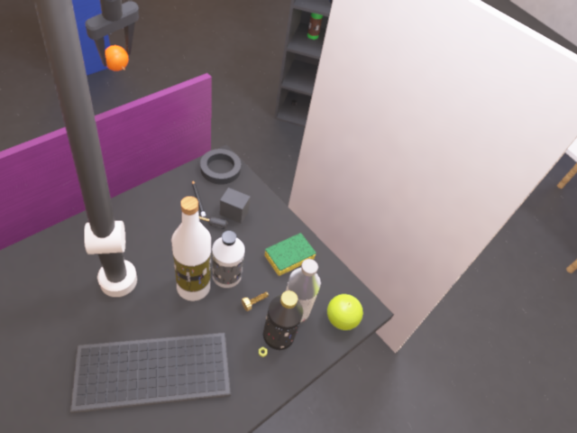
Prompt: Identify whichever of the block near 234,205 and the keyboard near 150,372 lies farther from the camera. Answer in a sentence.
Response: As for the block near 234,205 and the keyboard near 150,372, the farther away is the block.

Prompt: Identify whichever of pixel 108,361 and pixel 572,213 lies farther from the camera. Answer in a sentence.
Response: As for pixel 108,361 and pixel 572,213, the farther away is pixel 572,213.

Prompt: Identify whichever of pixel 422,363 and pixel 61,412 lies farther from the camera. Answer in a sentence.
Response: As for pixel 422,363 and pixel 61,412, the farther away is pixel 422,363.

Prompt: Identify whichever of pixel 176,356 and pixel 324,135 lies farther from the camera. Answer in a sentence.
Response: As for pixel 176,356 and pixel 324,135, the farther away is pixel 324,135.

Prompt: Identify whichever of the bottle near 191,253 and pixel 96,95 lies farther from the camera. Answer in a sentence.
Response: As for the bottle near 191,253 and pixel 96,95, the farther away is pixel 96,95.

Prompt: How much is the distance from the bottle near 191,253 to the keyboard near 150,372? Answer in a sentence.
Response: As the crow flies, the bottle near 191,253 to the keyboard near 150,372 is 25.3 cm.

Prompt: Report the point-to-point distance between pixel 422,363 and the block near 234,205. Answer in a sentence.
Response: The Euclidean distance from pixel 422,363 to the block near 234,205 measures 109.7 cm.

